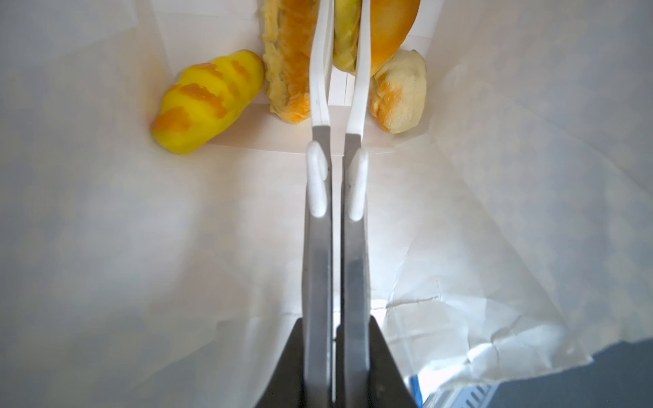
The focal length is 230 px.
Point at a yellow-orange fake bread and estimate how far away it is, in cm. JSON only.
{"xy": [216, 88], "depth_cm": 20.4}
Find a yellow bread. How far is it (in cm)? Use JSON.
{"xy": [289, 16], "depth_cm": 17.6}
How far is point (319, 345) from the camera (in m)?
0.063
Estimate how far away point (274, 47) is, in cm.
20.2
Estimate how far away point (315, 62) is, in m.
0.090
